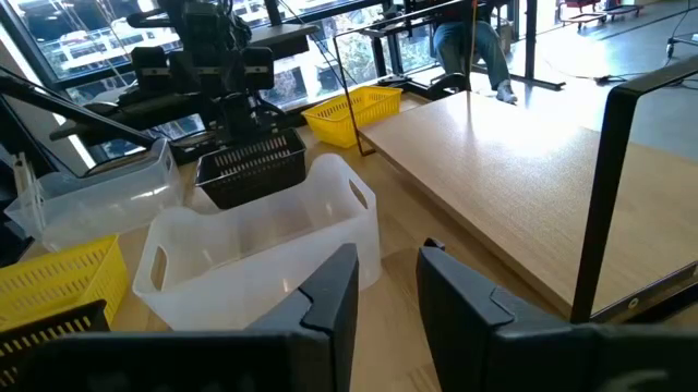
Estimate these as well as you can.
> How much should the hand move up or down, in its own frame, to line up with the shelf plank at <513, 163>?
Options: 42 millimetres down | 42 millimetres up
42 millimetres down
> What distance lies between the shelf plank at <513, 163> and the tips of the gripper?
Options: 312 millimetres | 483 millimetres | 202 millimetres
312 millimetres
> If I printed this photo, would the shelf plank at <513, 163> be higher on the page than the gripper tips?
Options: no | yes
yes
